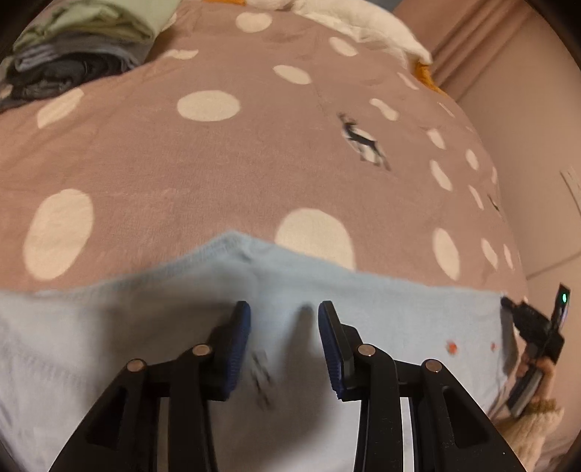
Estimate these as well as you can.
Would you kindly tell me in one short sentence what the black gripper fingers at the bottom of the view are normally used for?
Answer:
They are used for grasping and holding objects.
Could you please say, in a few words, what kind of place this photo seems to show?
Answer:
A bed in a room
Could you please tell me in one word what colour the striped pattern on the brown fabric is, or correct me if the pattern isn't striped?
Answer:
Dotted
Can you estimate how far the spot at [102, 328] is from pixel [340, 57]? I need it in mm. Tell me briefly.
Answer:
Around 548 mm, point to point.
i need the depth for pixel [269, 77]
I need it in mm. Answer in a sentence.
Answer:
That's 285 mm.
